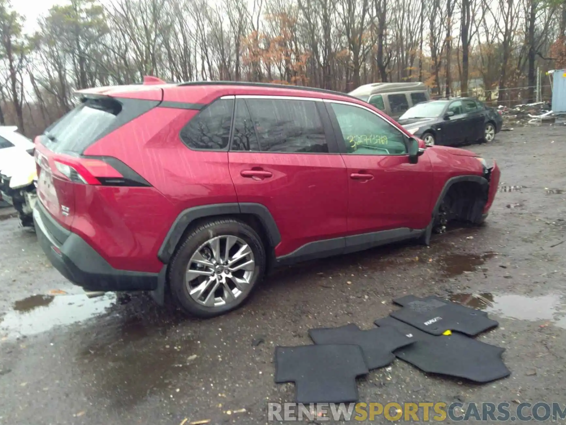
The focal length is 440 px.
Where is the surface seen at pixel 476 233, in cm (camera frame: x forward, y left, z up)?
(572, -250, -27)

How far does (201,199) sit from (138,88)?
1061 mm

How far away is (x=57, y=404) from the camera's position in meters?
2.68

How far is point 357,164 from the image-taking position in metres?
4.28

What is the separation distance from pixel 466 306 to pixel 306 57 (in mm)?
31942

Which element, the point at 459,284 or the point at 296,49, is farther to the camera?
the point at 296,49

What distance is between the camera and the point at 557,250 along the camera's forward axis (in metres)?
4.95

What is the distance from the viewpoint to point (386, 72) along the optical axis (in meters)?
35.0

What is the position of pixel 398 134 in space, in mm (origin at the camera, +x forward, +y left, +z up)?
(4706, -1242, 834)

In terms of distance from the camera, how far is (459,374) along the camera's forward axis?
111 inches

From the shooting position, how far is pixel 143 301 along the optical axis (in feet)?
13.3

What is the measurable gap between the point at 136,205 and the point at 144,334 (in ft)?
3.50

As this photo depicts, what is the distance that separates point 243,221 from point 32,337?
6.36 ft

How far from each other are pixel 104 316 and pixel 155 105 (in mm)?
1894

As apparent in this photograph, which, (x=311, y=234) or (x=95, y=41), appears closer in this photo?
(x=311, y=234)

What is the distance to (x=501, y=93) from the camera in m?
27.1

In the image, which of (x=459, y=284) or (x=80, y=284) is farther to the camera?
(x=459, y=284)

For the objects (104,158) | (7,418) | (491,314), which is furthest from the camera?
(491,314)

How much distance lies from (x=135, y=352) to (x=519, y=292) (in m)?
3.34

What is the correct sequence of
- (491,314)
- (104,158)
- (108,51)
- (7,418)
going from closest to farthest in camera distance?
(7,418) < (104,158) < (491,314) < (108,51)

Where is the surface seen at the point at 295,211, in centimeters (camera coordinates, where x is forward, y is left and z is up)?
(390, -11, 1)

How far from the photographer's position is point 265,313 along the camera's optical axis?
376 cm

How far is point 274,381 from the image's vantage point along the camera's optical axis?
9.32ft
